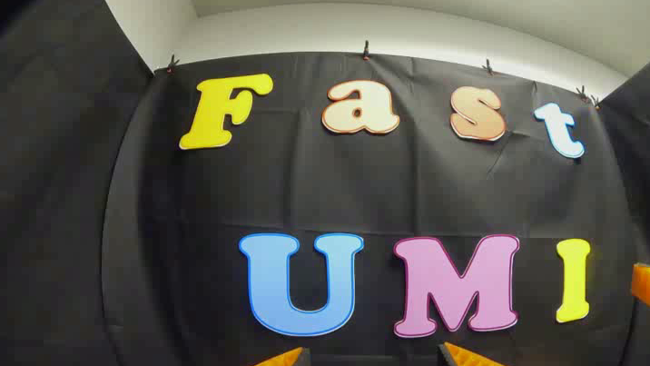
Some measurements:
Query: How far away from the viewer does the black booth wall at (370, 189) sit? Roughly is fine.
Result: Close to 78 cm.
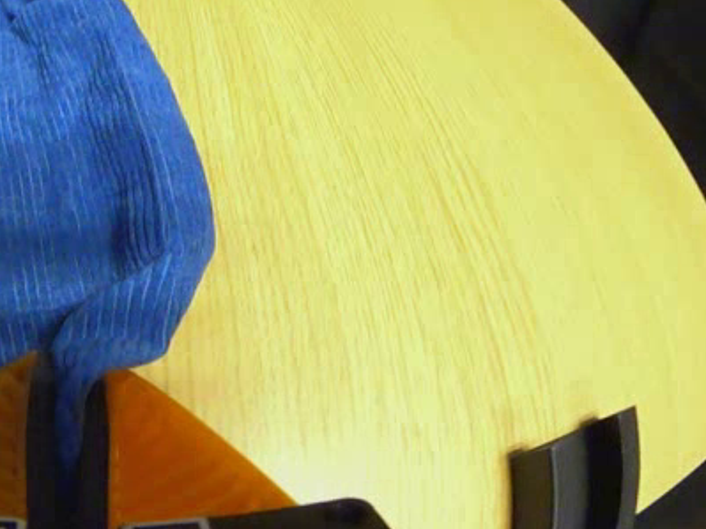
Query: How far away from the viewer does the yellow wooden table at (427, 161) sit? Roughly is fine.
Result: Close to 25 cm.
